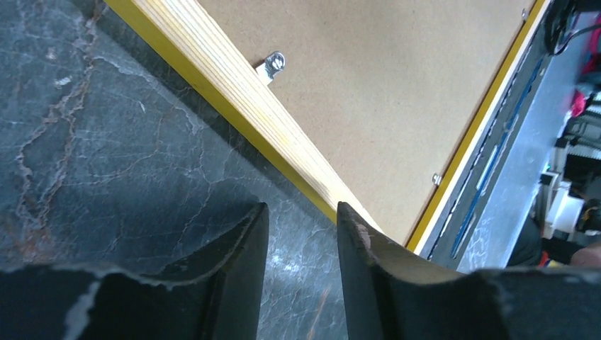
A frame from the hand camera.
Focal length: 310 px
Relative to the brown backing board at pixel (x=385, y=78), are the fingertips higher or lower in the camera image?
lower
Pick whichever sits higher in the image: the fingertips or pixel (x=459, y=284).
the fingertips
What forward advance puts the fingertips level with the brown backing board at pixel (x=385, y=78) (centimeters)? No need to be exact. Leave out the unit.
7
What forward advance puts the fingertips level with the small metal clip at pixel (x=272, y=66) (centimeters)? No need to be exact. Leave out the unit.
3
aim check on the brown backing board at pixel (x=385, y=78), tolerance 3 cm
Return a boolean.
false
